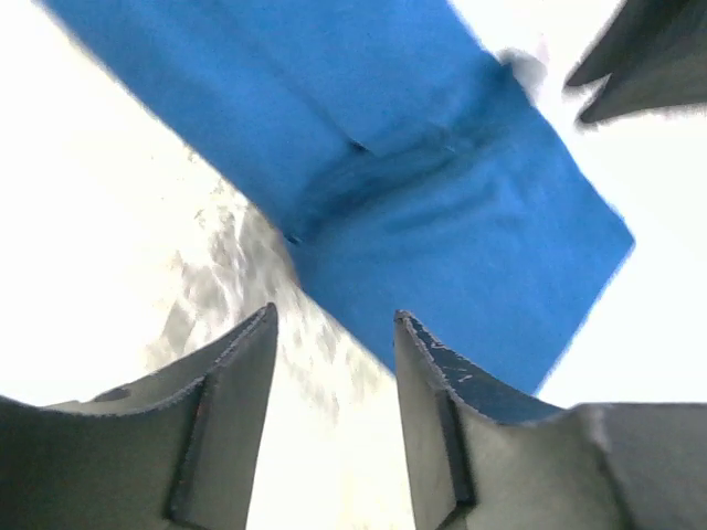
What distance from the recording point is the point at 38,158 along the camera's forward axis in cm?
19.5

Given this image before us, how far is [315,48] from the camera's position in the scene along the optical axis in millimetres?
238

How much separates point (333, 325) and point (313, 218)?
0.061 m

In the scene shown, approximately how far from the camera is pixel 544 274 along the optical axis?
305 millimetres

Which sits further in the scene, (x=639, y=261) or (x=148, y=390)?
(x=639, y=261)

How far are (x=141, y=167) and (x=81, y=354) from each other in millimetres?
93

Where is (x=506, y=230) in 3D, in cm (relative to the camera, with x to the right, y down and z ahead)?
(10.6, -2.6, 29.5)

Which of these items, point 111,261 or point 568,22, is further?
point 568,22

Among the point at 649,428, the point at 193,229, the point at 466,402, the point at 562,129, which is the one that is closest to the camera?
the point at 649,428

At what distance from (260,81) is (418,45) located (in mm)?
112

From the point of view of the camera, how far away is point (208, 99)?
8.65 inches

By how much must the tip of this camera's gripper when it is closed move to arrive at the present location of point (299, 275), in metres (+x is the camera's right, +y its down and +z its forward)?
(-0.022, -0.013, 0.087)

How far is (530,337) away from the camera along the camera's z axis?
296 millimetres

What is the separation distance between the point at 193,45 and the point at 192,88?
0.022 metres

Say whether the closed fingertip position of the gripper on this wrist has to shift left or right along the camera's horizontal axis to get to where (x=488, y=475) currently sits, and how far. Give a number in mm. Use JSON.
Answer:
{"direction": "right", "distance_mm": 23}

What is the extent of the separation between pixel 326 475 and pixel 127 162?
0.636 feet

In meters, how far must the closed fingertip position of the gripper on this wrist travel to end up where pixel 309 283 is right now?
0.090

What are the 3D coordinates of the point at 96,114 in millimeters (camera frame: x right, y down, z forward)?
(-123, -74, 206)

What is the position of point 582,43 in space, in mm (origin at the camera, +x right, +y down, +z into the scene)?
(191, -186, 353)

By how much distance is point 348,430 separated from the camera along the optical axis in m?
0.245

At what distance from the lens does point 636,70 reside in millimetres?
211

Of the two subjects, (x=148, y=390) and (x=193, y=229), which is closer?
(x=148, y=390)

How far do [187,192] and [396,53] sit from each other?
155mm

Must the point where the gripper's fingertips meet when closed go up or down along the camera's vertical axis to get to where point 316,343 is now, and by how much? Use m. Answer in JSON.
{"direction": "down", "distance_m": 0.025}

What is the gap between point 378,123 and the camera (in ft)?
0.847

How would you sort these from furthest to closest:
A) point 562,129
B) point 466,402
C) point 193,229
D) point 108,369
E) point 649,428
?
point 562,129 > point 193,229 > point 108,369 > point 466,402 > point 649,428

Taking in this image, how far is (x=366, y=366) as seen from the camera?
0.253 m
